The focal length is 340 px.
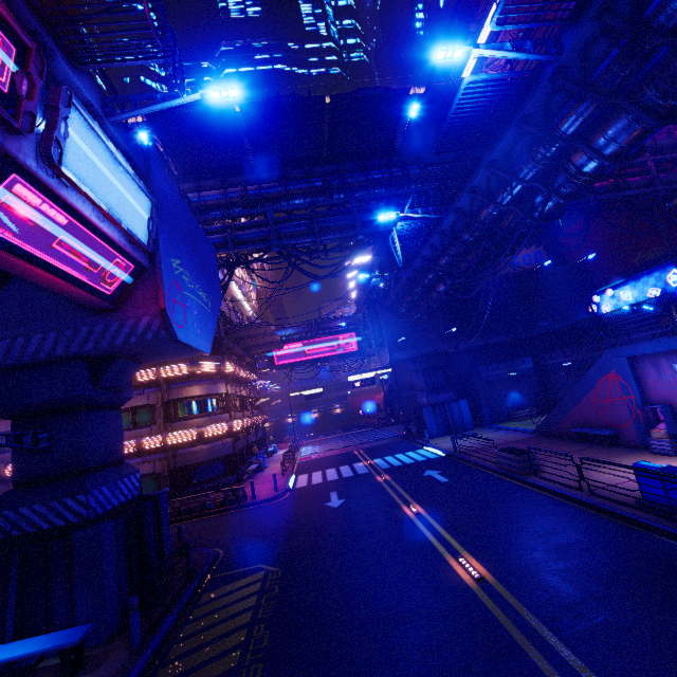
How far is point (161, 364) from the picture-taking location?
2431 cm

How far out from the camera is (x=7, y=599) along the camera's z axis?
838cm

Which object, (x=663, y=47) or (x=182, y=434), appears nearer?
(x=663, y=47)

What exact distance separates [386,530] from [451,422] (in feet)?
61.8

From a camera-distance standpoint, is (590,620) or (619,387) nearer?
(590,620)

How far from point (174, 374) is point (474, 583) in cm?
2237

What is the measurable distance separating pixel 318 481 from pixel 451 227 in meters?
17.3

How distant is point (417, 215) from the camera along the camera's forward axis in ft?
52.4

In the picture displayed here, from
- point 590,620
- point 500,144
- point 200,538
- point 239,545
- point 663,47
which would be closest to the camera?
point 590,620

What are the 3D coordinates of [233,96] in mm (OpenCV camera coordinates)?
(-2728, -6265, 8773)

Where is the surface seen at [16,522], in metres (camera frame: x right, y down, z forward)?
(-8.68, 4.94, 9.12)

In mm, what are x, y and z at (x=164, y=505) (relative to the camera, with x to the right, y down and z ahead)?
(-6329, 6060, 12312)

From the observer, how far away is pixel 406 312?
3008 cm

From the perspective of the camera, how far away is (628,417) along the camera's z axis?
52.5ft

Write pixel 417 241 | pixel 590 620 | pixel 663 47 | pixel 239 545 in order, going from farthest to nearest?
pixel 417 241, pixel 239 545, pixel 663 47, pixel 590 620

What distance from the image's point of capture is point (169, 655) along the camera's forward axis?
771cm

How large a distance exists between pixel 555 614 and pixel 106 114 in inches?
582

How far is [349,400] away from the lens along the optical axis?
7181cm

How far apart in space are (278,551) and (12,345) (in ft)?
34.9

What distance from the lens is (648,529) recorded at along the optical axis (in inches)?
354

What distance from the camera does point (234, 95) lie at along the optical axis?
28.7ft

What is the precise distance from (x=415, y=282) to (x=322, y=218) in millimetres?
7787

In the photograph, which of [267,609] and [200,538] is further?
[200,538]
